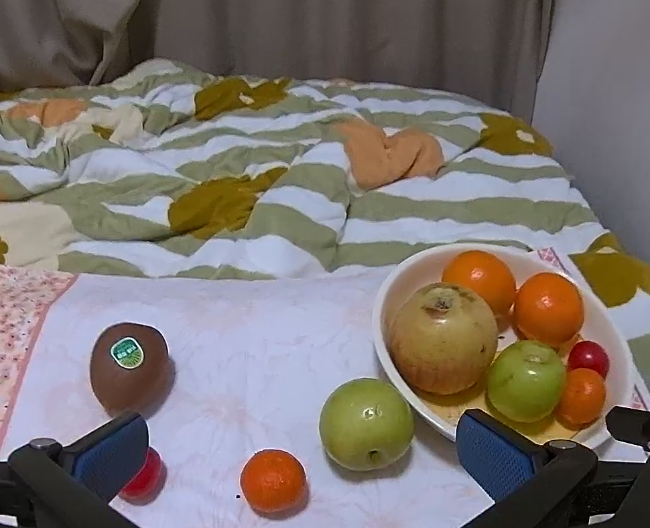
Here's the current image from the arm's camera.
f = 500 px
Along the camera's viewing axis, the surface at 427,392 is 31 cm out.
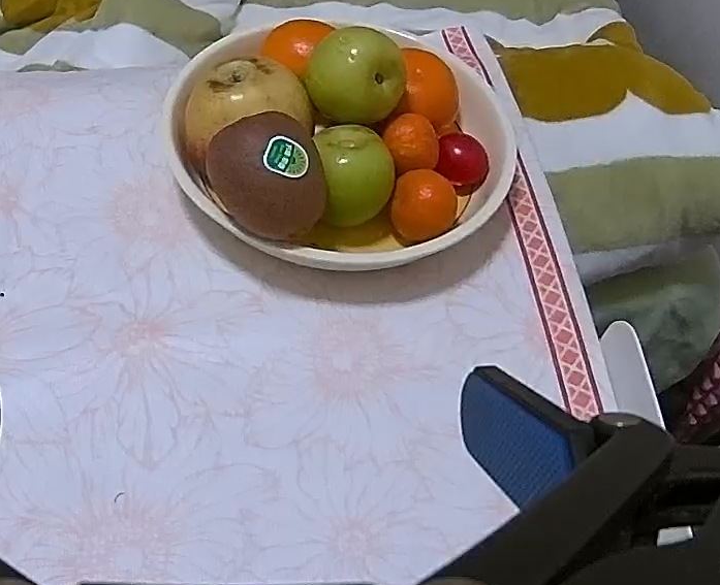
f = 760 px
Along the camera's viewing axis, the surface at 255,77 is 39 cm out.
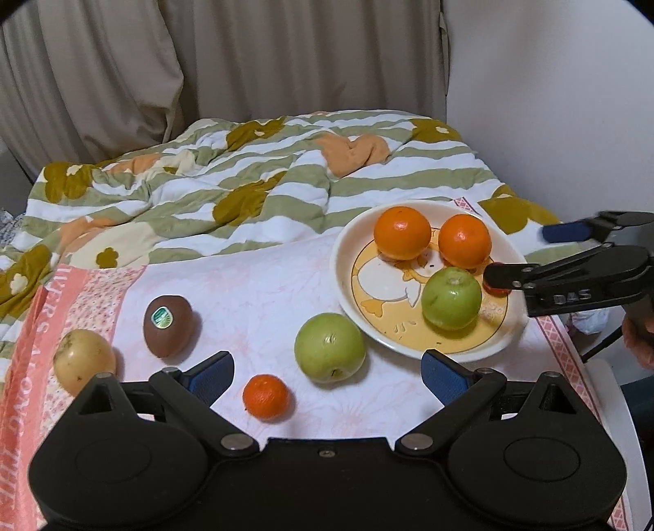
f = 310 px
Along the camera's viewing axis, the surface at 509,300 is 26 cm out.
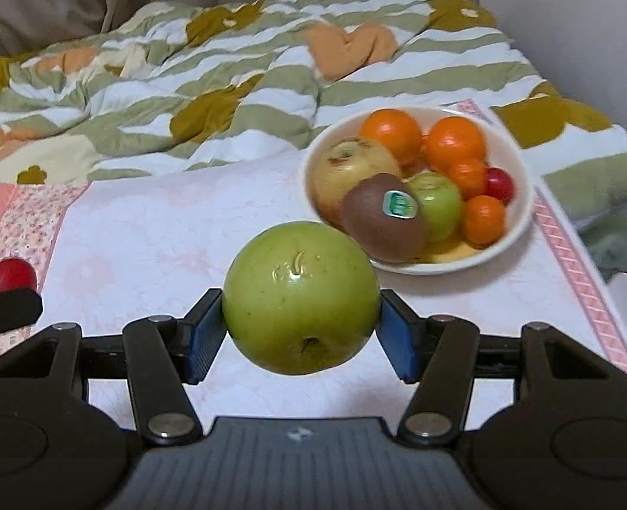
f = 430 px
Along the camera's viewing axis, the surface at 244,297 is 12 cm out.
